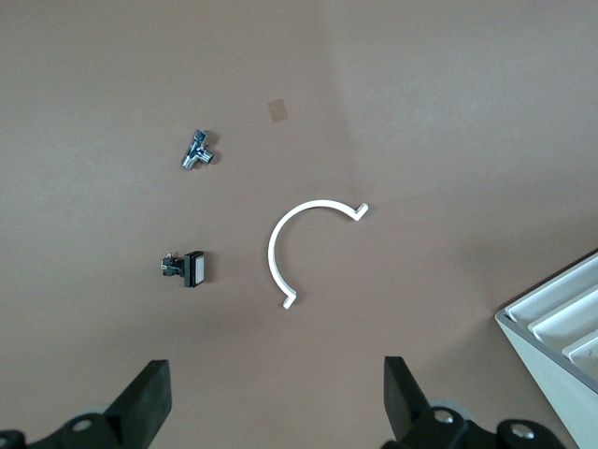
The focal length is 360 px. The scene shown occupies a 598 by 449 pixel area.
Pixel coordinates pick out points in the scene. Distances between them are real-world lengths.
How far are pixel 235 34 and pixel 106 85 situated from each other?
0.679ft

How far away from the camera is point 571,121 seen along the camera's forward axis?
1.735 ft

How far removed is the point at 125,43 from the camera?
1.728 feet

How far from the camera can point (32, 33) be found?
527 millimetres

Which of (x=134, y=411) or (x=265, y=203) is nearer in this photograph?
(x=134, y=411)

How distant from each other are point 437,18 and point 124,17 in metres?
0.453

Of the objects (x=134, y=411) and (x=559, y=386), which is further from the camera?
(x=559, y=386)

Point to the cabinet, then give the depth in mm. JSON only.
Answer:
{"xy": [561, 323], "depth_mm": 481}

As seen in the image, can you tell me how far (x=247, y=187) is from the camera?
21.69 inches

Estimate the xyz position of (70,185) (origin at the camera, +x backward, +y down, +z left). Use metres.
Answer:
(-0.556, -0.066, 0.358)

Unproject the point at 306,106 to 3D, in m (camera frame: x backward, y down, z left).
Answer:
(-0.534, -0.181, -0.007)

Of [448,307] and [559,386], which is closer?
[559,386]

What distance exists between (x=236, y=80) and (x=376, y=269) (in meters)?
0.353

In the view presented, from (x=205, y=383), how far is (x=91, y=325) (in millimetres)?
208

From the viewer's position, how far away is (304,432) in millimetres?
602

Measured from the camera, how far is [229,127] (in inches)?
21.26

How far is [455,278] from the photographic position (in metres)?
0.563

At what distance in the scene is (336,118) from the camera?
53.5 cm
